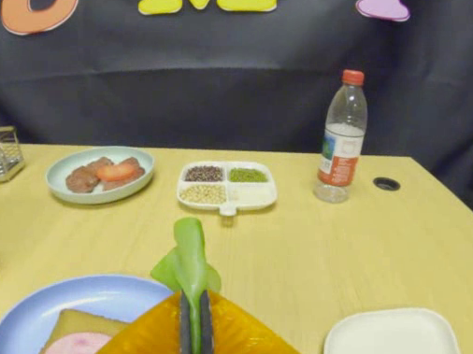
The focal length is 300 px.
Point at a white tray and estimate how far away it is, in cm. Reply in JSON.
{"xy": [249, 193], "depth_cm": 46.7}
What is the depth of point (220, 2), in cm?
65.7
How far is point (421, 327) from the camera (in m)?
0.187
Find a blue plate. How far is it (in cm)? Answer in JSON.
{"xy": [116, 296], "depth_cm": 25.7}
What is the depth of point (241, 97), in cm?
75.4
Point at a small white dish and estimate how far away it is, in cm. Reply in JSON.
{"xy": [398, 346], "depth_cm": 17.6}
